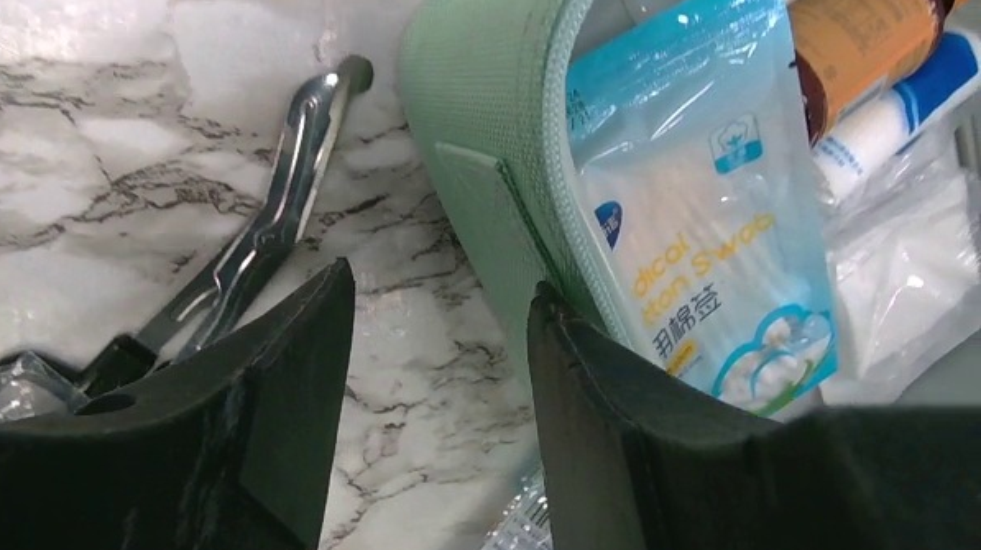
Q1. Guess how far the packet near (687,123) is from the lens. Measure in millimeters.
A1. 172

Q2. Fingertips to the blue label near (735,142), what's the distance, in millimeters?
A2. 97

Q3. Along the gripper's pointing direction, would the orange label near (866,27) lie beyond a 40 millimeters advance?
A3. Yep.

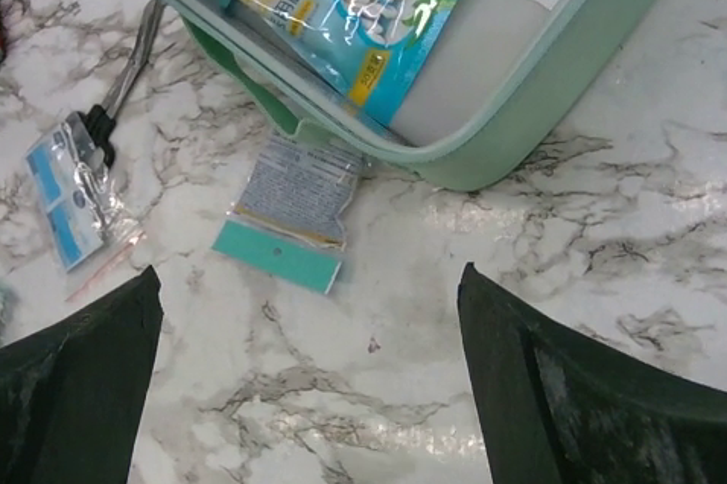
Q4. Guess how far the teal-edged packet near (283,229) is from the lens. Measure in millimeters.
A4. 335

